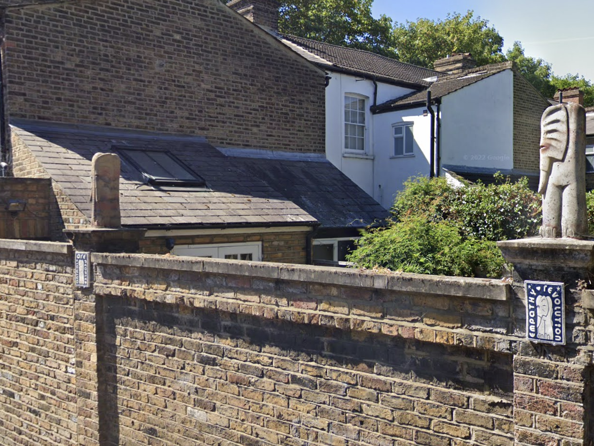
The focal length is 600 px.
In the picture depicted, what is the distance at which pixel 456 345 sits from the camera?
357cm

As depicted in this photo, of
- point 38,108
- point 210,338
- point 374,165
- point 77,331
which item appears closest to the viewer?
point 210,338

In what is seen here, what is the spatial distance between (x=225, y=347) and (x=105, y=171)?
2.36m

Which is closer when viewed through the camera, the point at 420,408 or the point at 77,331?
the point at 420,408

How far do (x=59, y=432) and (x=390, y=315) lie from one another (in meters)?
4.67

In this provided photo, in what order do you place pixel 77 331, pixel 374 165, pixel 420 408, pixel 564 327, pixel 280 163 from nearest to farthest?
1. pixel 564 327
2. pixel 420 408
3. pixel 77 331
4. pixel 280 163
5. pixel 374 165

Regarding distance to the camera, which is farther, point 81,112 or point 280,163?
point 280,163

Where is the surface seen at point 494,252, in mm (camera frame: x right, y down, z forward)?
(3210, 473, 9709)

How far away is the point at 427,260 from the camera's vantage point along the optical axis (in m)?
8.84

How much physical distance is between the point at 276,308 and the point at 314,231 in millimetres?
7095

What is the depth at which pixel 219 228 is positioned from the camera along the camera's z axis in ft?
33.0

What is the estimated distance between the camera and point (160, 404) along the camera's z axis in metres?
5.60

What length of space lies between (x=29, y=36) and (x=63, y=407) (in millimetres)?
7322

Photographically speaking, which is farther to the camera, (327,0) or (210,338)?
(327,0)

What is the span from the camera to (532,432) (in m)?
3.27

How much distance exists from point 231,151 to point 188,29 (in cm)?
281

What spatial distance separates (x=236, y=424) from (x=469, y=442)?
2.06 m

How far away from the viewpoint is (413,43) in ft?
126

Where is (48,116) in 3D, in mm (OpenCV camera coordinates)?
(-4608, -1981, 11270)

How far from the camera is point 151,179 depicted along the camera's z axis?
34.7 ft

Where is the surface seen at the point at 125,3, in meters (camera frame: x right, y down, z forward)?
(-3.47, -4.45, 12.29)

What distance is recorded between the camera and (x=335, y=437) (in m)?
4.25

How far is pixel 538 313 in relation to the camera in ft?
10.5
